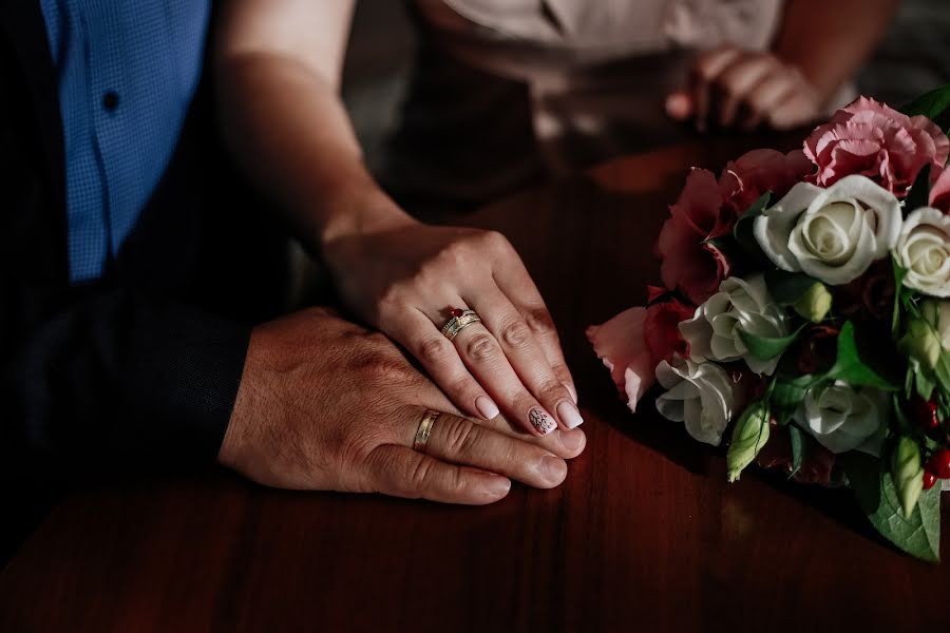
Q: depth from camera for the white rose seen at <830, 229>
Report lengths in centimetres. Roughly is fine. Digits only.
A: 60
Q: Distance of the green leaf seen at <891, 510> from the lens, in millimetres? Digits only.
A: 656
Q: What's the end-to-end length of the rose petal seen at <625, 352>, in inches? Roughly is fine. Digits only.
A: 2
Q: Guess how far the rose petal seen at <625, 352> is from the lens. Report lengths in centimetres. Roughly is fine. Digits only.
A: 71
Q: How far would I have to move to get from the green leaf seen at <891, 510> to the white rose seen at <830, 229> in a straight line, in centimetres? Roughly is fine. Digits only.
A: 15
